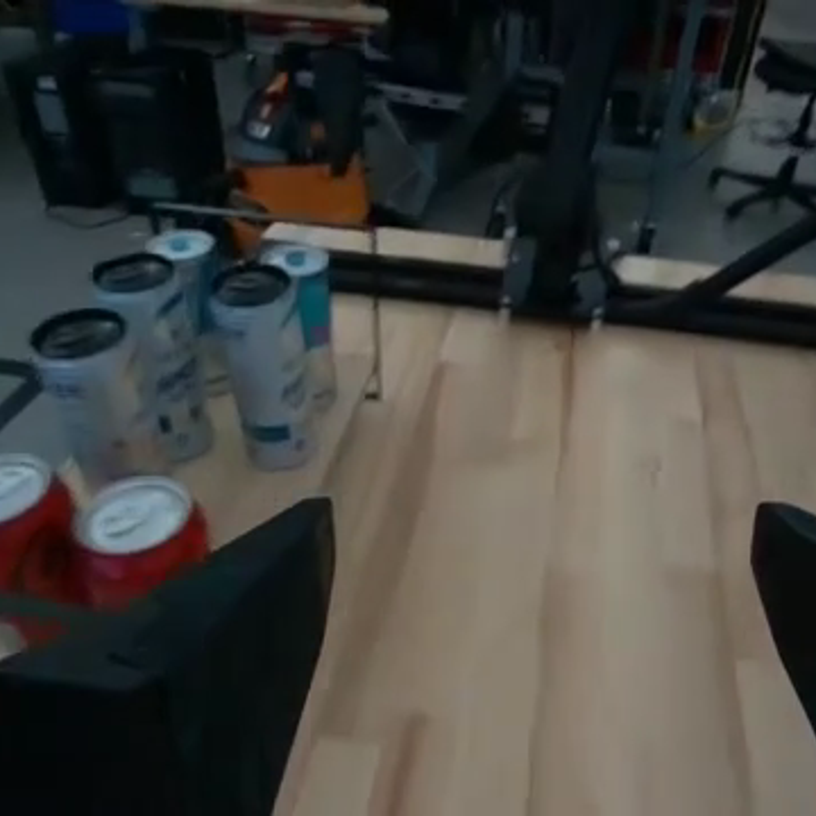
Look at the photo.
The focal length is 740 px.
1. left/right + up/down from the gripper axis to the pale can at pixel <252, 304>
left by 17 cm and down by 4 cm
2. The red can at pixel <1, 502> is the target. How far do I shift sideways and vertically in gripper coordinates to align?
left by 27 cm and down by 11 cm
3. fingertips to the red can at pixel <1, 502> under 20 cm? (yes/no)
no
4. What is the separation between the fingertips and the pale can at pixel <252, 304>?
42 cm
